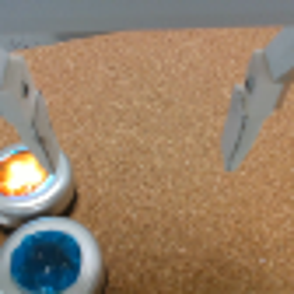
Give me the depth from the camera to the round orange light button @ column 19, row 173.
~0.267 m
